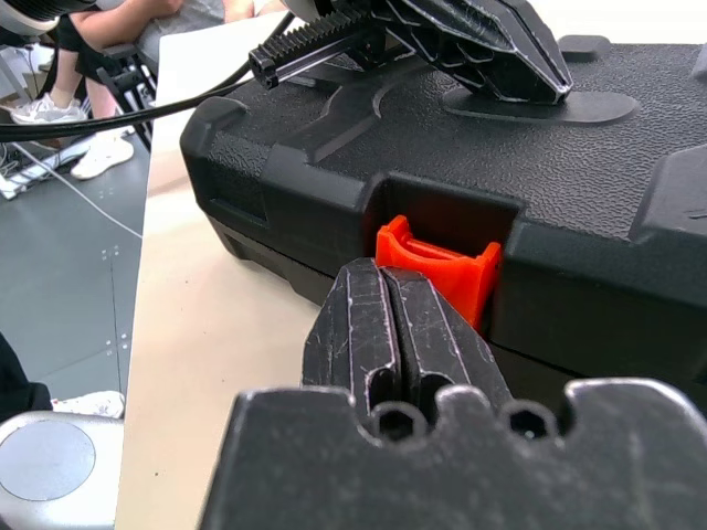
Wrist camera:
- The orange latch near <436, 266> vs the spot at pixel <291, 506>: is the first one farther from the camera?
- yep
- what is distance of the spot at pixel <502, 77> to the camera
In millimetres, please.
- Roughly 137 mm from the viewpoint.
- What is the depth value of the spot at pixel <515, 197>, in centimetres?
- Depth: 10.0 cm.
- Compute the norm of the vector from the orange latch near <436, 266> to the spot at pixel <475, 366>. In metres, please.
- Straight line: 0.034 m.
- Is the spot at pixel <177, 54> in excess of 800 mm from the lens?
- nope
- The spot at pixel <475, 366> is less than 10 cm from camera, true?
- yep
